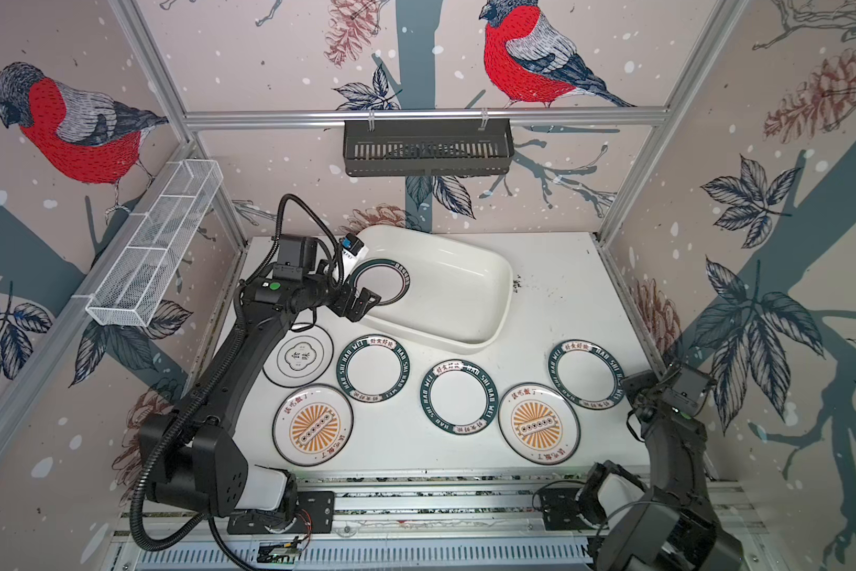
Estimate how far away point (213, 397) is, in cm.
44.0
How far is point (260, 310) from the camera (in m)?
0.541
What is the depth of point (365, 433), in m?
0.847
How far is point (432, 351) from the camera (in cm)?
97.4
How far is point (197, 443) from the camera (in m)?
0.402
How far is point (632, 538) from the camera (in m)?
0.427
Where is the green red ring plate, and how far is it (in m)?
(400, 268), 1.130 m
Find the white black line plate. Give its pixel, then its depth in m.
(299, 358), 0.964 m
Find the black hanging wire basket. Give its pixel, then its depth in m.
(371, 144), 0.962 m
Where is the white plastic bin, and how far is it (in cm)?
(460, 299), 106.6 cm
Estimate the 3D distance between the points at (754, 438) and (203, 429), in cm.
96.2
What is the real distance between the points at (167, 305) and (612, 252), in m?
1.305
